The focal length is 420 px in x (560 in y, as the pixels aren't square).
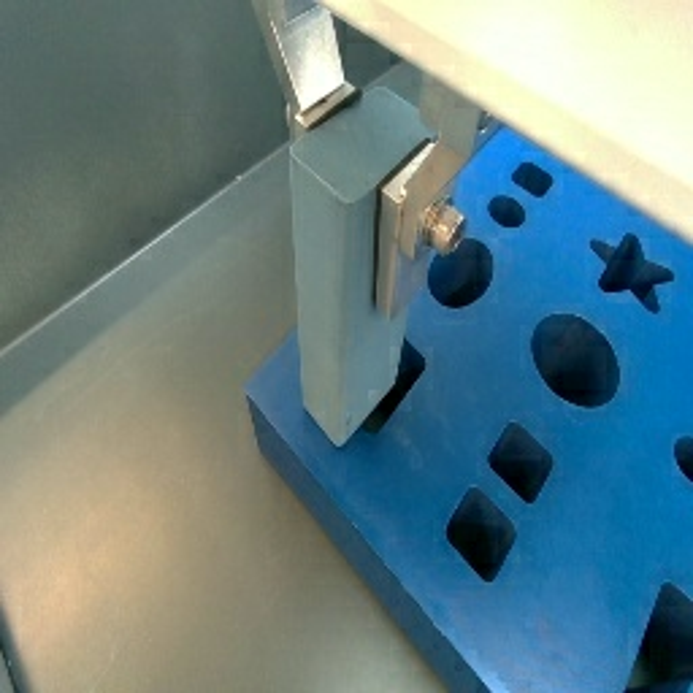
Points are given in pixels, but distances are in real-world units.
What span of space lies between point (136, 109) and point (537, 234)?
25.9cm

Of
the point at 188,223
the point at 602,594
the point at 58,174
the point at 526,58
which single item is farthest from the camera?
the point at 188,223

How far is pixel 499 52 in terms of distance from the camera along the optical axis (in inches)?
2.72

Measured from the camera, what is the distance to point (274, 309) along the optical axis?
0.926 feet

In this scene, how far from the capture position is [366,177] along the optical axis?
113 mm

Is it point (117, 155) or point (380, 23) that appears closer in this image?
point (380, 23)

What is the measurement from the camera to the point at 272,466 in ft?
0.766

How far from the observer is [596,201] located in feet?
0.854

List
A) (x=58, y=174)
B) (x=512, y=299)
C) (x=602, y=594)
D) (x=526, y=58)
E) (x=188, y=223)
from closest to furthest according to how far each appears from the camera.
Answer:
(x=526, y=58)
(x=602, y=594)
(x=512, y=299)
(x=58, y=174)
(x=188, y=223)

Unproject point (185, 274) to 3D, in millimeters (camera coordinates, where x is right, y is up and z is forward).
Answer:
(-107, 38, 295)

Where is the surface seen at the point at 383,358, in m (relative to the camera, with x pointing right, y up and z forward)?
(0.018, -0.004, 0.169)

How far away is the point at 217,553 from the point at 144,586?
0.118ft

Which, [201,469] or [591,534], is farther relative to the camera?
[201,469]

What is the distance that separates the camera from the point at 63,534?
0.215m

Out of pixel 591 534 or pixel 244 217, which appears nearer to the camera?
pixel 591 534

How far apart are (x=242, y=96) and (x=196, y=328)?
5.68 inches

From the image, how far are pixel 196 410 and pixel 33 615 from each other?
0.340ft

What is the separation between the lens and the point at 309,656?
0.634ft

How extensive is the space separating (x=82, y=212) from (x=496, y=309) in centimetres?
25.9

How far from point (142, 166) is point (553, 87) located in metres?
0.287

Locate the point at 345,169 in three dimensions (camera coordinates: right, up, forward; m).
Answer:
(0.002, 0.036, 0.114)

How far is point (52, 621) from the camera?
0.649 ft

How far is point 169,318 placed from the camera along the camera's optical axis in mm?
278
